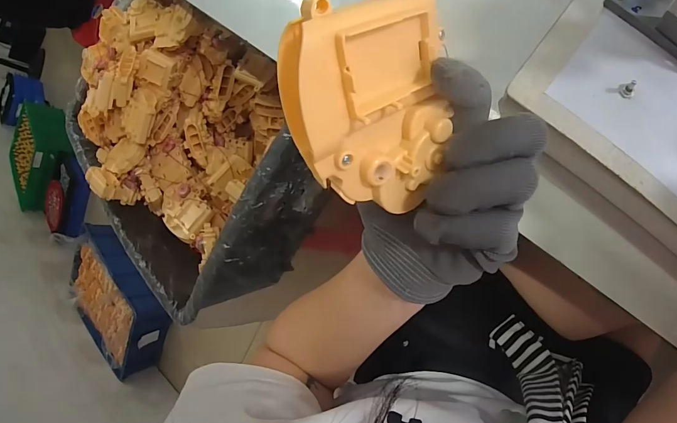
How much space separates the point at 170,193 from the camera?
1.846 feet

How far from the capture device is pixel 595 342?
14.27 inches

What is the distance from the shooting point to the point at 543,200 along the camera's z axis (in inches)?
9.11

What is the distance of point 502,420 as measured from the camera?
0.260m

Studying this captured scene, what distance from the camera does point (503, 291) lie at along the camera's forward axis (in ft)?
1.179

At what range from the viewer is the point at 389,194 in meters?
0.172

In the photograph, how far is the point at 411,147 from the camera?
16.6 centimetres

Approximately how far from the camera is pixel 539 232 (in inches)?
9.24
